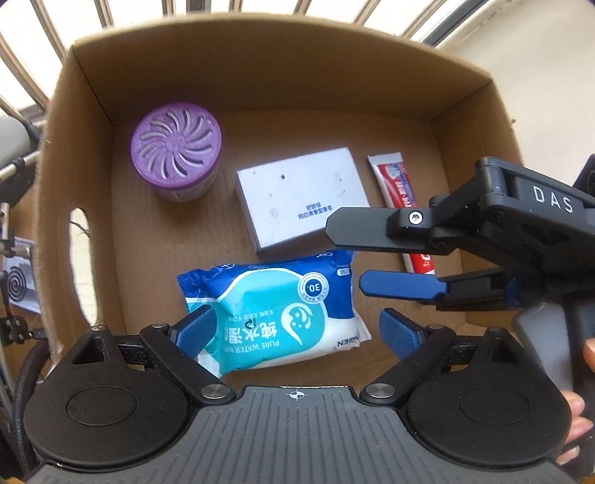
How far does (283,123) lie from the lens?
0.740ft

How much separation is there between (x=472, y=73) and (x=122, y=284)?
350 millimetres

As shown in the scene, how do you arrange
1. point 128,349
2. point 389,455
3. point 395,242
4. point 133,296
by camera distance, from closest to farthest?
point 389,455
point 128,349
point 395,242
point 133,296

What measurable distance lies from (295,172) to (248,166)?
59 mm

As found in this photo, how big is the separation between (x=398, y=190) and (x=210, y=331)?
0.201 metres

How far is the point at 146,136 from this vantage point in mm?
139

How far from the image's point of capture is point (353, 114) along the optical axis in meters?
0.251

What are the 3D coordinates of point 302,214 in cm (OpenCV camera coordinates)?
(0.1, -2.0, 17.0)

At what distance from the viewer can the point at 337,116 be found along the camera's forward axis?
0.802ft

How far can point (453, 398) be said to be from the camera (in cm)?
5.3

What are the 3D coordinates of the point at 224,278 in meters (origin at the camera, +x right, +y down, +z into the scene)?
(-0.043, 0.018, 0.151)

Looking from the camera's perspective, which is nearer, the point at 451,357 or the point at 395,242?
the point at 451,357

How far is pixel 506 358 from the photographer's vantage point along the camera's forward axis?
0.073 metres

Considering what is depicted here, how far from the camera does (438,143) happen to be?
28.7 centimetres

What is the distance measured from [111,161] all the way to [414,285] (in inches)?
9.61

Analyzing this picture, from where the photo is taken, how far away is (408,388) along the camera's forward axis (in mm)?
62

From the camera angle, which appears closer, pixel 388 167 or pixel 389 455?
pixel 389 455
